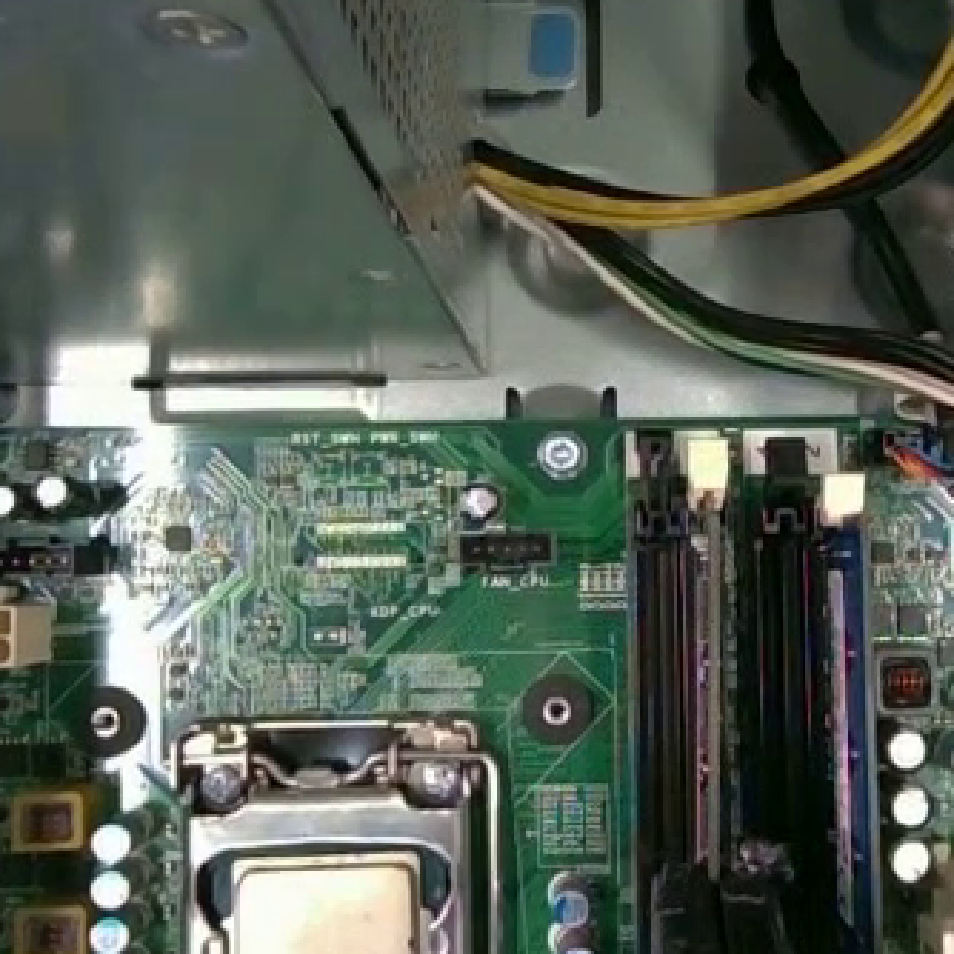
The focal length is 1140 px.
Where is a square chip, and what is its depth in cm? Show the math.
Position in the image: (47, 932)
Endpoints: (12, 935), (87, 935)
Span in the image = 87 - 12 = 75 px
True span ≈ 1.2 cm
Depth = focal length × true span / span in the image = 1140 × 1.2 / 75 = 18.2 cm
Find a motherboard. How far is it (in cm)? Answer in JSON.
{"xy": [167, 752], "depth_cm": 18.8}
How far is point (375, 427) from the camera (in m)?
0.195
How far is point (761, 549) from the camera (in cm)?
18.8
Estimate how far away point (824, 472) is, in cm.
19.3
